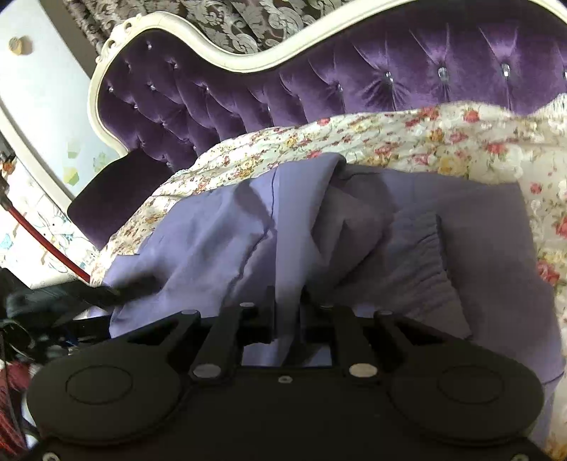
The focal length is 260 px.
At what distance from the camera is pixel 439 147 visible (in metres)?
0.237

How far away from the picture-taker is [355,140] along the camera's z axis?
13.02 inches

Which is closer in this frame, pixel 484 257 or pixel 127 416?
pixel 127 416

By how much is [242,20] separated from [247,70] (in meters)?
0.122

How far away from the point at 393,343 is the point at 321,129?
394 millimetres

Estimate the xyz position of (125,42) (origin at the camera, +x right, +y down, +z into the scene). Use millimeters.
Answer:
(-489, -584, 534)

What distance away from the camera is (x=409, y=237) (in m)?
0.151

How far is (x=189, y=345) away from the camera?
7.1 cm

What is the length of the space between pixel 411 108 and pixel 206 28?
0.502 m

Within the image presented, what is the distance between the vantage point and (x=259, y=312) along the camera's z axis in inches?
3.89

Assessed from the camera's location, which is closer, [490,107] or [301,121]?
[490,107]

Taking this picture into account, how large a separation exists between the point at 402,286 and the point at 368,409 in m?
0.099

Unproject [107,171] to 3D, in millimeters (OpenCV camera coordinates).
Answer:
(-553, -193, 669)

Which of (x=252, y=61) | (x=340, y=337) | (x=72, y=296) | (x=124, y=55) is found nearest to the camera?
(x=340, y=337)

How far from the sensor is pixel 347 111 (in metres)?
0.408

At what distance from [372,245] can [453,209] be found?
7.0cm

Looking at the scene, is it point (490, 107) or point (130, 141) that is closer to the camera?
point (490, 107)

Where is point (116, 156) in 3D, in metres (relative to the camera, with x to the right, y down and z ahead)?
(-0.628, -0.285, 0.807)

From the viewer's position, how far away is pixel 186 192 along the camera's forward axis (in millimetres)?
522

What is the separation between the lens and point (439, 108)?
11.04 inches

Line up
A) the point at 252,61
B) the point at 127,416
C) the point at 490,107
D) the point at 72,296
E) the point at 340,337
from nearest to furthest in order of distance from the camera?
the point at 127,416, the point at 340,337, the point at 72,296, the point at 490,107, the point at 252,61

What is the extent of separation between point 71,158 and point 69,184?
0.099 m

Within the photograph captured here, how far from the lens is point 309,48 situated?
0.382 meters
